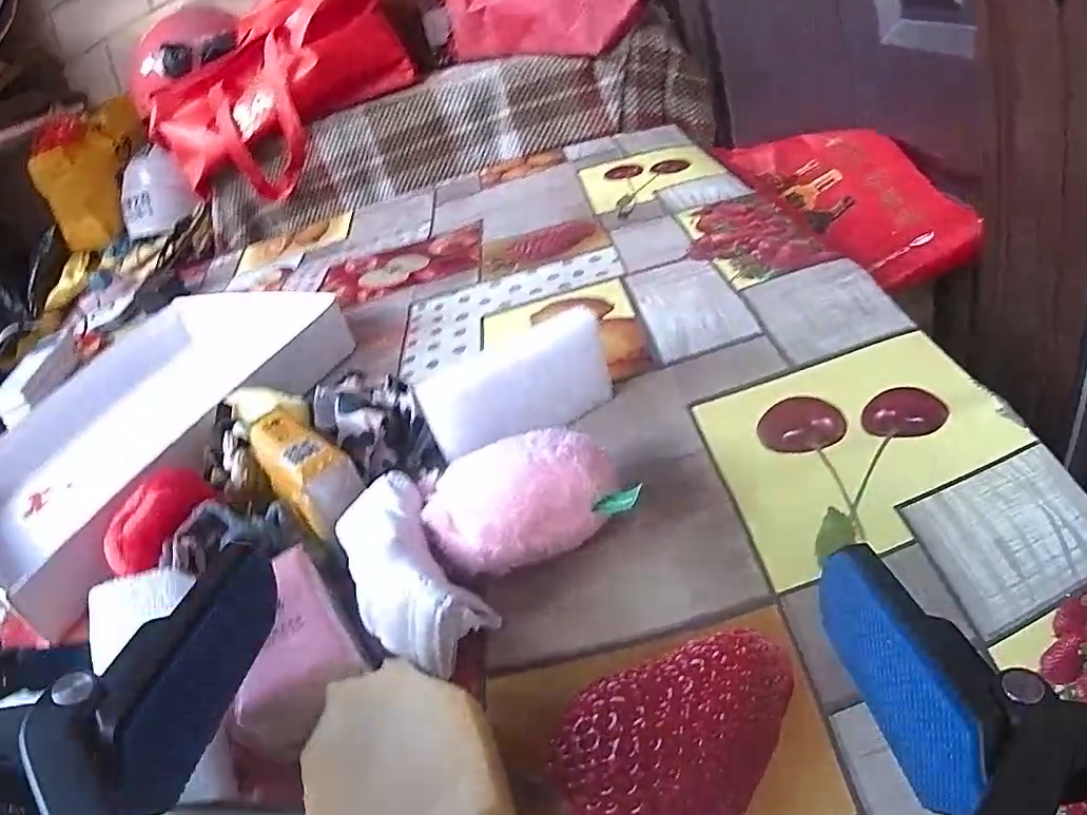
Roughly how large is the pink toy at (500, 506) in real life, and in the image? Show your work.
True size ~ 7.2 cm
Edge pixels: (428, 531), (614, 469)
Size in the image = sqrt((614 - 428)**2 + (531 - 469)**2) = 196 px
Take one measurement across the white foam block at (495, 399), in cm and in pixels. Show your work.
True size ~ 8.9 cm
Edge pixels: (432, 429), (603, 351)
Size in the image = sqrt((603 - 432)**2 + (429 - 351)**2) = 188 px
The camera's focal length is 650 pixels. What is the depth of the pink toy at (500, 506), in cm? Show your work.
Distance = focal length * true size / size in the image = 650 * 7.2 / 196 = 23.9 cm
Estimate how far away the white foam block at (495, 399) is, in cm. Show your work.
Distance = focal length * true size / size in the image = 650 * 8.9 / 188 = 30.8 cm
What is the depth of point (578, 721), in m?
0.18
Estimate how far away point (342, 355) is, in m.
0.45
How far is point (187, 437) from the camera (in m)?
0.33
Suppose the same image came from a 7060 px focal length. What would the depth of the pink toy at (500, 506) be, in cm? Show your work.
Distance = focal length * true size / size in the image = 7060 * 7.2 / 196 = 259.3 cm
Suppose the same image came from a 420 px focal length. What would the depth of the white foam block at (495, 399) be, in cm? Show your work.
Distance = focal length * true size / size in the image = 420 * 8.9 / 188 = 19.9 cm
